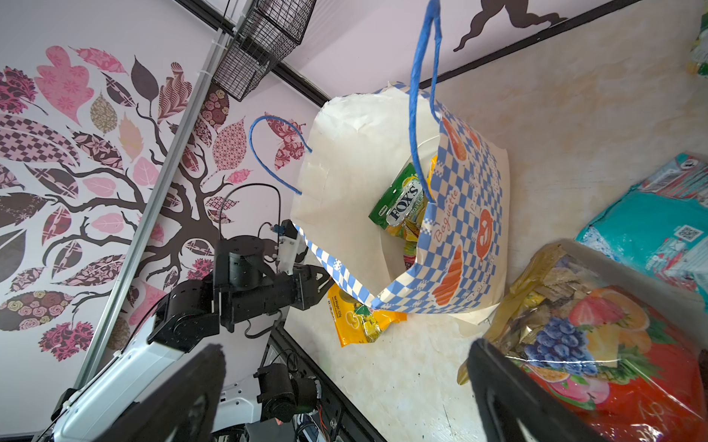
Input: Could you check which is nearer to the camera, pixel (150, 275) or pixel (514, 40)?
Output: pixel (514, 40)
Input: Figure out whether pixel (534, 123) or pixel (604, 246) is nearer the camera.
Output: pixel (604, 246)
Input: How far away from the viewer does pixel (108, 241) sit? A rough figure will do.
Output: about 58 cm
